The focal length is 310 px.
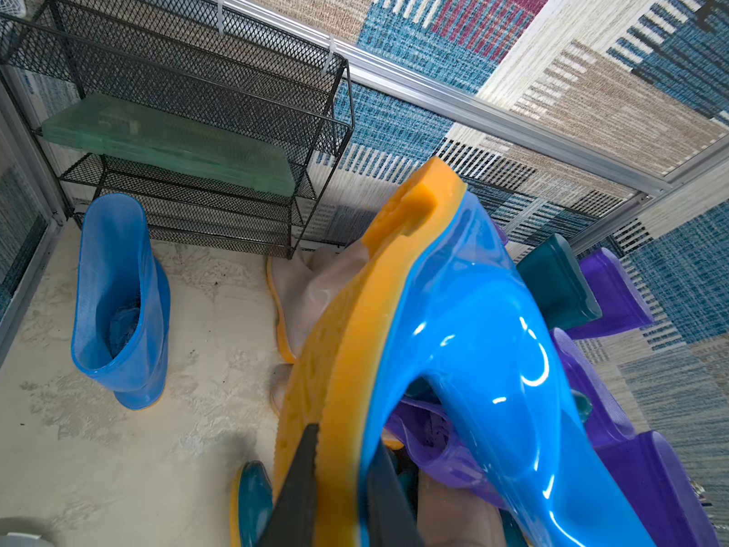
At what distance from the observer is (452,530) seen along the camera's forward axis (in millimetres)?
390

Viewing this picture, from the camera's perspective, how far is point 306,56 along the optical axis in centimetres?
36.7

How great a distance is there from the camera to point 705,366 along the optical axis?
0.679 metres

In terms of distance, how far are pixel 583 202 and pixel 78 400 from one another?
1060 mm

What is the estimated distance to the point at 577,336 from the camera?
730mm

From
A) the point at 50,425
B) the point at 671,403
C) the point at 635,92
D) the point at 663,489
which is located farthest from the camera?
the point at 671,403

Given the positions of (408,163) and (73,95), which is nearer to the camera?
(73,95)

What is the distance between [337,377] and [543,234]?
3.101 ft

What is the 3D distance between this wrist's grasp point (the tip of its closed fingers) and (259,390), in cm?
46.4

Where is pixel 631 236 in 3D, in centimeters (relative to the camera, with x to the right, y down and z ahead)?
(66.6, -8.8, 80.7)

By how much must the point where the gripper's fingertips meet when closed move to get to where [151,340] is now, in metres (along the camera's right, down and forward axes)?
(-0.202, 0.013, 0.190)

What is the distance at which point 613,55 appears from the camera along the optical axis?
474 millimetres

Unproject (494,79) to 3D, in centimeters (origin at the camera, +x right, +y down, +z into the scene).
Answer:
(19.9, -28.0, 47.6)

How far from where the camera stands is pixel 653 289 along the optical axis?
2.500ft

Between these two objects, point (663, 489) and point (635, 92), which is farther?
point (635, 92)

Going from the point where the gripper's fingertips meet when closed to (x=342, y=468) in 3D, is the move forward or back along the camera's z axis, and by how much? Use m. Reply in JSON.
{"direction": "back", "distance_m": 0.021}

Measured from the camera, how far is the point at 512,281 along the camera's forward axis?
0.156 m

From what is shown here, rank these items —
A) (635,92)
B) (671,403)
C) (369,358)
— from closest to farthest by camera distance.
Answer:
(369,358)
(635,92)
(671,403)

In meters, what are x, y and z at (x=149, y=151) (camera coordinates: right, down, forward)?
(-0.231, -0.122, 0.310)

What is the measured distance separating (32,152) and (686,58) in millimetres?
1013

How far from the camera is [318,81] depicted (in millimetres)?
395

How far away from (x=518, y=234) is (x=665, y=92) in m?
0.376

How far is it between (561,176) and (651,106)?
0.169 meters

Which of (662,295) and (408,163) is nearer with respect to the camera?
(408,163)

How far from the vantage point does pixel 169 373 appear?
0.460 metres

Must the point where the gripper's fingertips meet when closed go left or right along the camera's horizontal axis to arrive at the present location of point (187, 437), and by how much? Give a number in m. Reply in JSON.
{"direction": "left", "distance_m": 0.251}

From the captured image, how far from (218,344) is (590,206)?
3.000 ft
